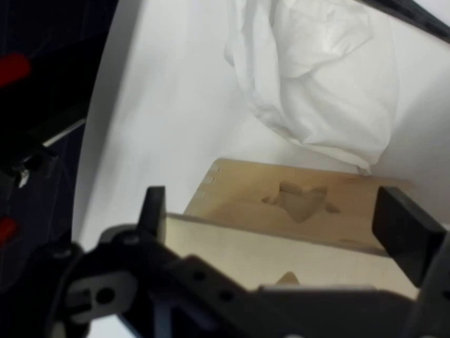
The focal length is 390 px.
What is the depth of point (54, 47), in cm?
124.3
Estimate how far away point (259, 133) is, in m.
0.28
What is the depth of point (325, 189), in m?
0.26
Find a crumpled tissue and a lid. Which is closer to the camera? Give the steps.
Crumpled tissue: at (325, 71), depth ~ 22.9 cm
Lid: at (269, 197), depth ~ 25.3 cm
Comparison: 22.9 < 25.3
Closer to the camera: crumpled tissue
